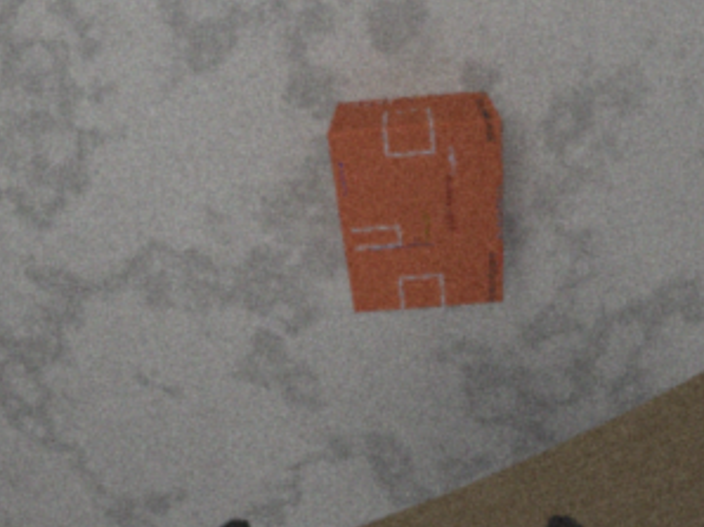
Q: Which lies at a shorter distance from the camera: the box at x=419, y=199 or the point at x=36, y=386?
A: The box at x=419, y=199.
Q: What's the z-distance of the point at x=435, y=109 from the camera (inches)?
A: 6.6 in.
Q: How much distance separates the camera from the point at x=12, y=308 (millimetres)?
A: 243 mm.
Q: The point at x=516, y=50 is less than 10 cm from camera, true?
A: No.
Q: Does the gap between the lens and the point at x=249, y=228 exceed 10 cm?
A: Yes.
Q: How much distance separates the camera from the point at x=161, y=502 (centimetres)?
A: 30.9 cm.
